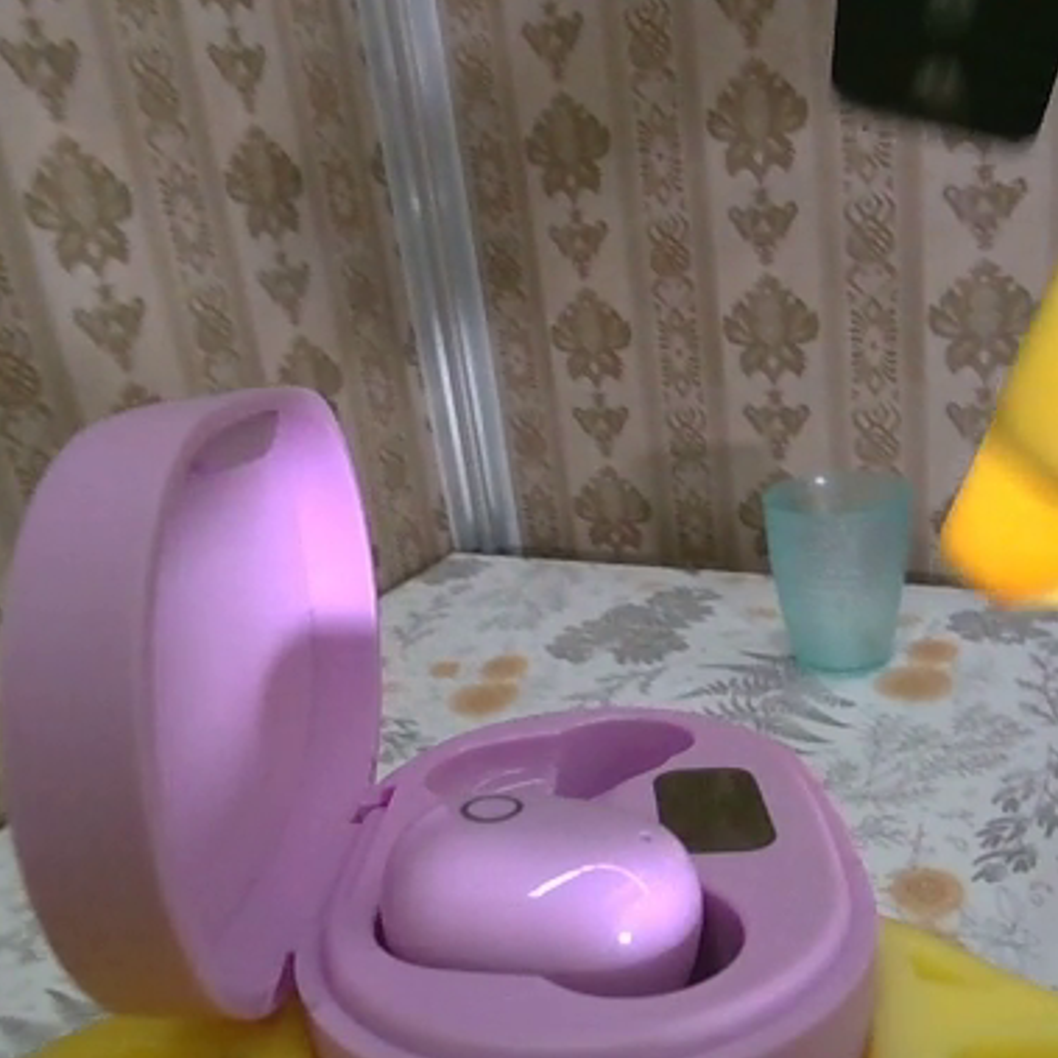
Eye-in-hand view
1. If the arm must approach the lid from the side without crossing over the pink earbud at x=576, y=894 in the image, should it come from the left or right?
Left
2. If the pink earbud at x=576, y=894 started tipping sideways toward the lid, which side of the pink earbud at x=576, y=894, right or left as the camera sees it, would need a brace?
Left
